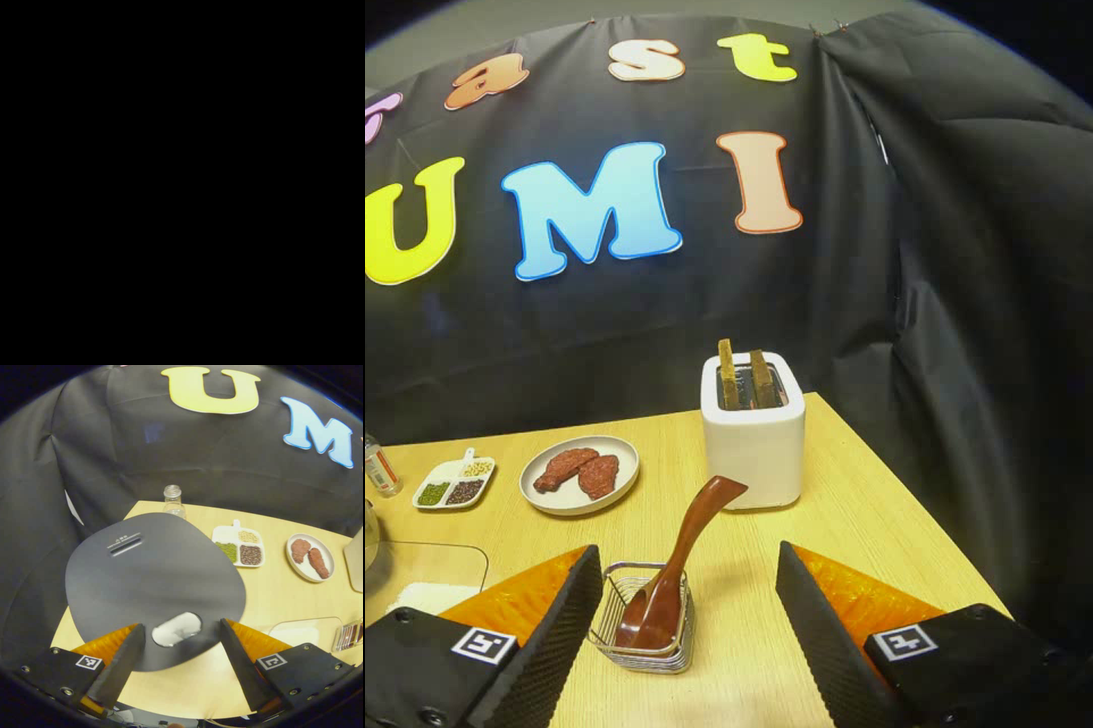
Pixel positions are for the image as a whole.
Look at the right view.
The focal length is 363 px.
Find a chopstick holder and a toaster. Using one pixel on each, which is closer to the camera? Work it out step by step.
Chopstick holder: pixel (667, 661), depth ≈ 22.6 cm
Toaster: pixel (753, 429), depth ≈ 40.1 cm
Compare the depths: 22.6 < 40.1
Closer: chopstick holder
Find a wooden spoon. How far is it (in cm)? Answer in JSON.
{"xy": [675, 562], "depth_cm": 27.2}
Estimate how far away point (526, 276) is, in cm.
69.1
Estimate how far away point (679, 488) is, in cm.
53.5
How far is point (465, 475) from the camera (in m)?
0.60
